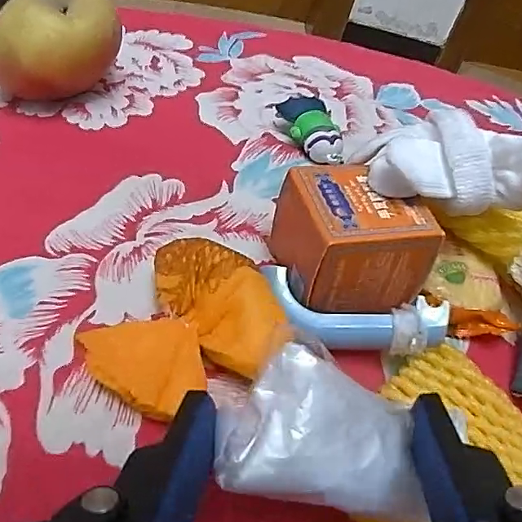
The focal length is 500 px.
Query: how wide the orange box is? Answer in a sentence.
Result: The width across the orange box works out to 6.4 cm.
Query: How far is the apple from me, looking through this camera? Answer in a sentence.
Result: The apple is at a depth of 20.3 cm.
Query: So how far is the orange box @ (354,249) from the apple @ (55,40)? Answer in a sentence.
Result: In the real scene, the orange box @ (354,249) and the apple @ (55,40) are separated by 18.1 cm, point to point.
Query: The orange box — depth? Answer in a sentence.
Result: In camera coordinates, the orange box has a depth of 16.9 cm.
